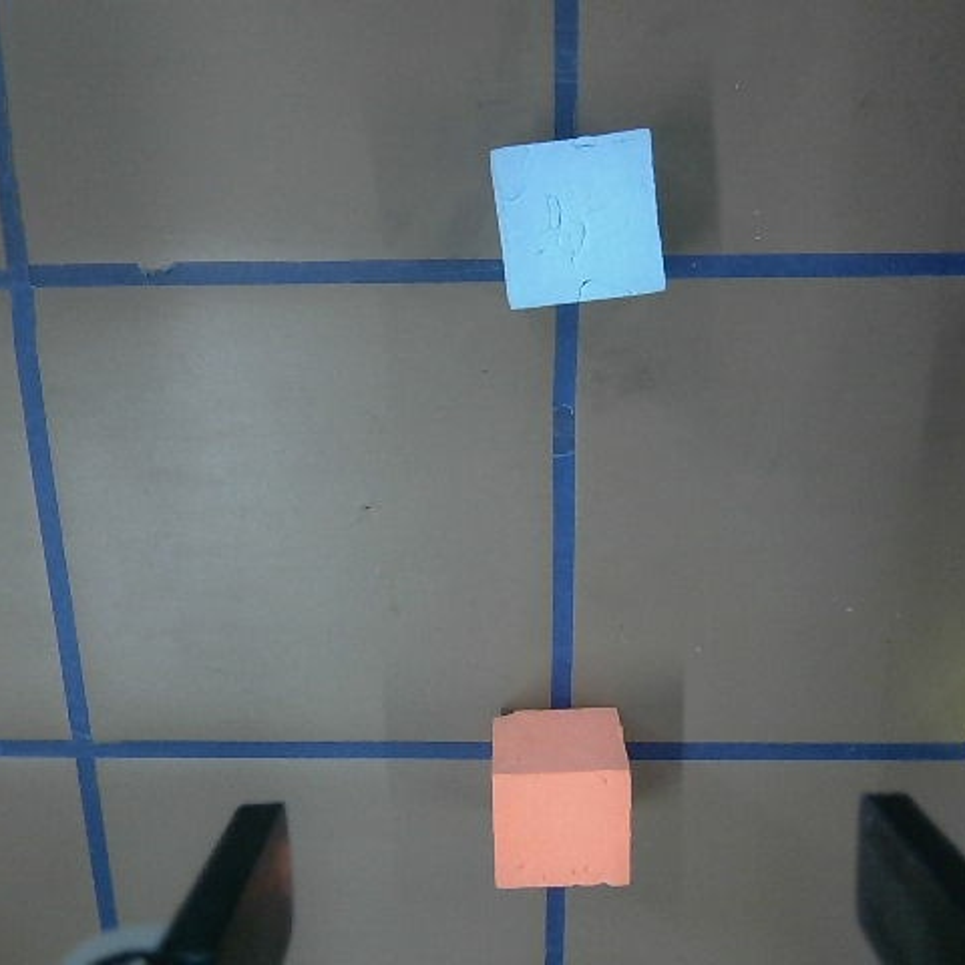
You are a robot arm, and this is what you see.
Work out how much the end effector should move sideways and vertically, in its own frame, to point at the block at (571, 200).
Move the gripper 1.5 cm right and 14.1 cm up.
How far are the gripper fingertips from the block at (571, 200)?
It measures 24.8 cm.
